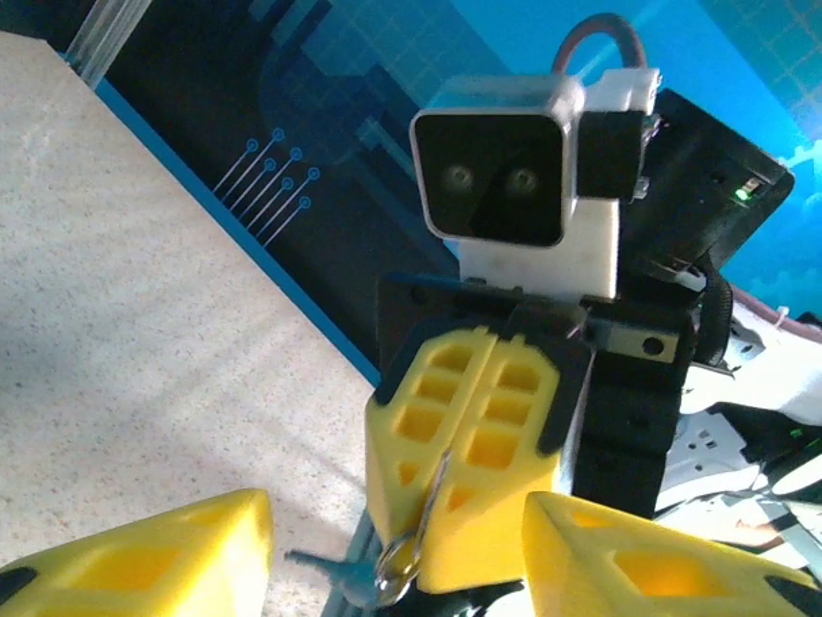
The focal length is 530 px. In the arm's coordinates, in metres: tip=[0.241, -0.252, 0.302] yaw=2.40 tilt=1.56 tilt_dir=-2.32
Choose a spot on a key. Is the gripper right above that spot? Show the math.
Key: pixel (436, 490)
Going straight down, the gripper lands: below the image
Gap right in the image ≈ 0.016 m
Gap up in the image ≈ 0.020 m
Image right, in the arm's axes = (cos(yaw), sin(yaw)) = (cos(2.40), sin(2.40)) = (-0.737, 0.675)
Image up, in the arm's axes = (-sin(yaw), cos(yaw)) = (-0.675, -0.737)
Move = gap right × image right + gap up × image up = 0.016 × (-0.737, 0.675) + 0.020 × (-0.675, -0.737) = (-0.025, -0.004) m
Goal = tip + move = (0.241, -0.252) + (-0.025, -0.004) = (0.216, -0.256) m
Distance to move = √((-0.025)² + (-0.004)²) = 0.025 m
Lined up (within 0.02 m)? 0.025 ≥ 0.02, so no
